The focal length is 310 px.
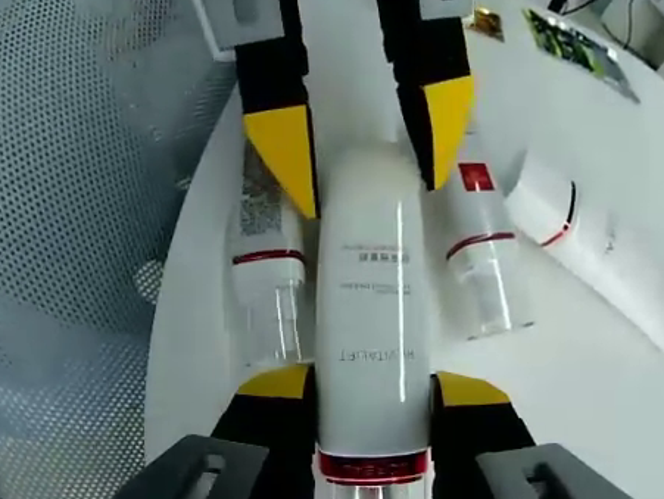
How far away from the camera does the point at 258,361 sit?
12.6cm

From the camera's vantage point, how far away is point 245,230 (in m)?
0.121

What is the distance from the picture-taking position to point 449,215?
129 millimetres

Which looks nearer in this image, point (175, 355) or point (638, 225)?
point (175, 355)

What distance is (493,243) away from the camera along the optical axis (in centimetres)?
11.7

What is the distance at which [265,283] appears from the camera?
0.116m

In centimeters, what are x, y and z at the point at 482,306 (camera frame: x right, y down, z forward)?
(6.1, 2.5, 11.7)

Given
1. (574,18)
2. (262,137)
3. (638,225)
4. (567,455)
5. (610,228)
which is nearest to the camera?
(567,455)

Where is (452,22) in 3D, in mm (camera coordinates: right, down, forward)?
(39, -77, 80)

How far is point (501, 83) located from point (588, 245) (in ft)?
0.483

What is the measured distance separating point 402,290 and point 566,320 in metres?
0.108

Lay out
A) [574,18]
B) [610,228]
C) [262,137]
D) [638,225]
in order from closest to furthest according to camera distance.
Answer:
[262,137]
[610,228]
[638,225]
[574,18]

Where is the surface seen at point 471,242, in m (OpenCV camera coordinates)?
(0.058, -0.003, 0.120)

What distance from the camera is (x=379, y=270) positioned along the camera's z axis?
0.104 m

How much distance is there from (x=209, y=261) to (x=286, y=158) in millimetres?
71

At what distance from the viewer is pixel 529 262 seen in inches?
5.58

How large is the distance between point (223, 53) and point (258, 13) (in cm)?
1.7

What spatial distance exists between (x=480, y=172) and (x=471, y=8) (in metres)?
0.074

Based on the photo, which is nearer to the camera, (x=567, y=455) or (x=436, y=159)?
(x=567, y=455)

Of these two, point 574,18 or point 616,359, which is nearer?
point 616,359

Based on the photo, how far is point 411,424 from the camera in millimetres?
86

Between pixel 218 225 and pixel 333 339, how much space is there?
8.7cm

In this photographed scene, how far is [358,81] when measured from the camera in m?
0.184
